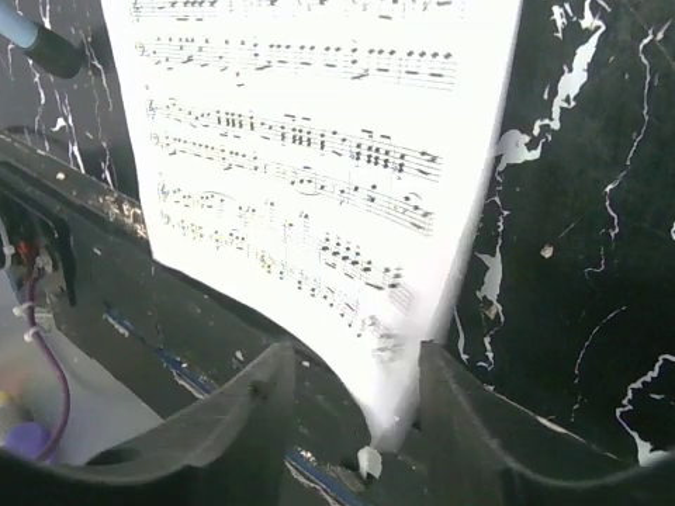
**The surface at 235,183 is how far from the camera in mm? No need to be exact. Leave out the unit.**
241

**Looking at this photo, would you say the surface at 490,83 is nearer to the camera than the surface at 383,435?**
Yes

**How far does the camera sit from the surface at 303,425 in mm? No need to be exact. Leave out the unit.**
265

